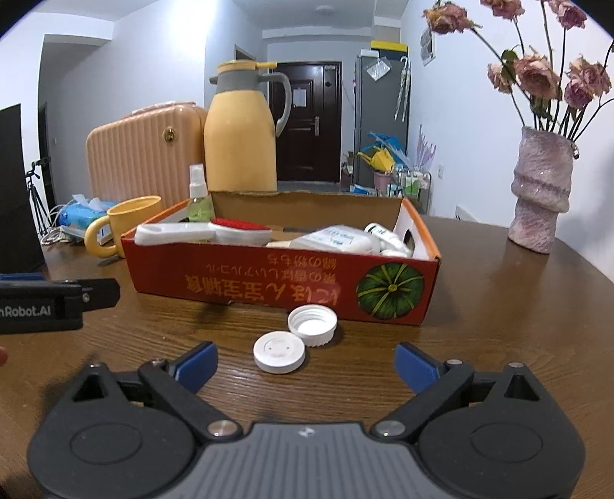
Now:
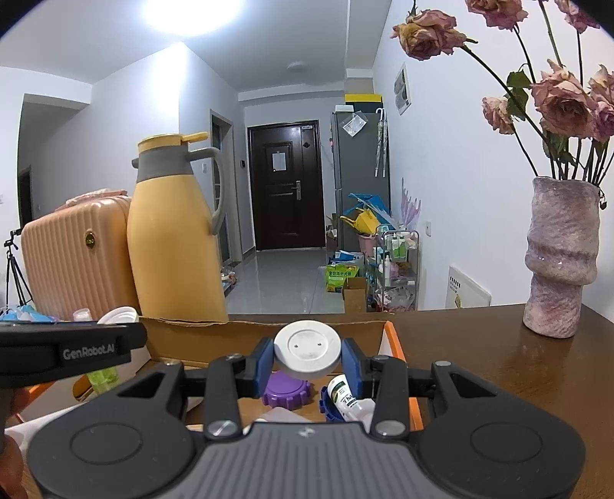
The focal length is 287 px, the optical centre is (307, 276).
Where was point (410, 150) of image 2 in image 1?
[430, 99]
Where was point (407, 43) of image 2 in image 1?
[431, 23]
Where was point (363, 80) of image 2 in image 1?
[390, 28]
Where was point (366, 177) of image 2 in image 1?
[386, 120]
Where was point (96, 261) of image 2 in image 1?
[173, 153]
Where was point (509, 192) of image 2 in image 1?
[513, 145]
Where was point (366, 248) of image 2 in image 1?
[380, 185]
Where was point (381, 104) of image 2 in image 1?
[406, 54]
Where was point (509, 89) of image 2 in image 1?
[504, 61]
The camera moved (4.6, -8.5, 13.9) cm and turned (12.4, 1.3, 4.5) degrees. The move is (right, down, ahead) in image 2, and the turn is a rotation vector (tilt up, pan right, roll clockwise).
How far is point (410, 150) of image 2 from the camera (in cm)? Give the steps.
Match in image 1: (430, 99)
Lens distortion: too large to triangulate
Estimated depth ~ 186.6 cm
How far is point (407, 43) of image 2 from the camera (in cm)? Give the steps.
Match in image 1: (431, 23)
Lens distortion: too large to triangulate
Estimated depth ~ 19.9 cm
